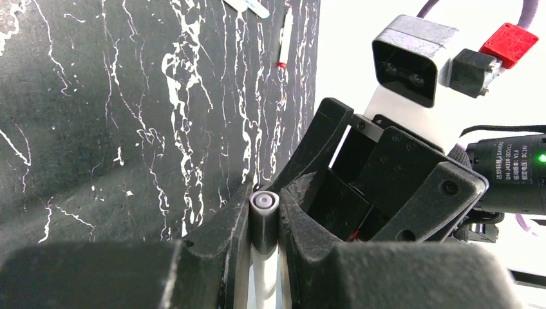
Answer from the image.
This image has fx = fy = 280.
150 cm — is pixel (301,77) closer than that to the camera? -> Yes
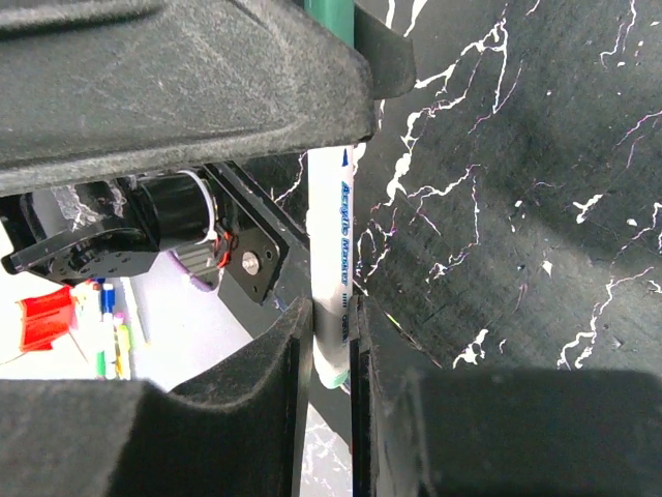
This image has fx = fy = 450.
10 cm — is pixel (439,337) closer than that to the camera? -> No
